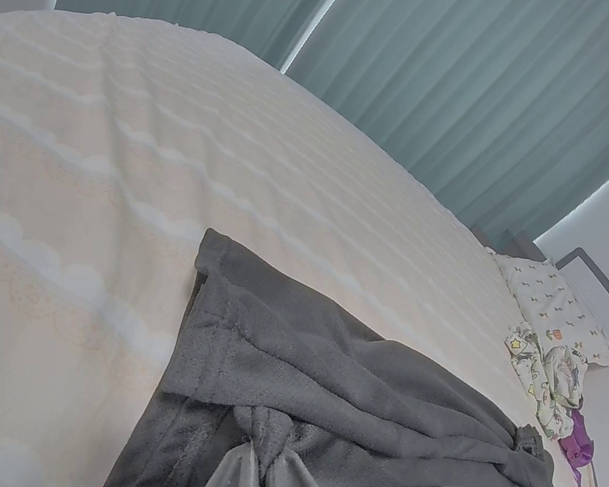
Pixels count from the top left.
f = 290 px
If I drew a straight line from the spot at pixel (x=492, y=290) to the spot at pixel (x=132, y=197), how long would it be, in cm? Around 98.1 cm, point to point.
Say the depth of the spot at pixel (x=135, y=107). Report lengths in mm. Close to 260 mm.
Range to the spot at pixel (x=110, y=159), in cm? Maybe 17.7 cm.
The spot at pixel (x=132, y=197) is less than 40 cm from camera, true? yes
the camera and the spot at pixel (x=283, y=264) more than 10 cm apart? yes
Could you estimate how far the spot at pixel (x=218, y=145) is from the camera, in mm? Looks like 303 mm.
